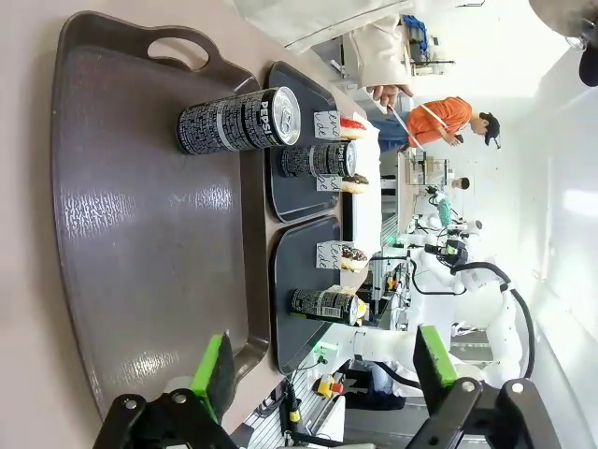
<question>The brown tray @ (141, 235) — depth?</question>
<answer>27.8cm.</answer>
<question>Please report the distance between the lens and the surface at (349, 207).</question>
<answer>85.6cm.</answer>
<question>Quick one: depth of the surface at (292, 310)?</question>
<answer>59.5cm.</answer>
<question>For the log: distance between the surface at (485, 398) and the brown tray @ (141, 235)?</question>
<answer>28.5cm.</answer>
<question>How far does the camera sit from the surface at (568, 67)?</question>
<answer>225.7cm.</answer>
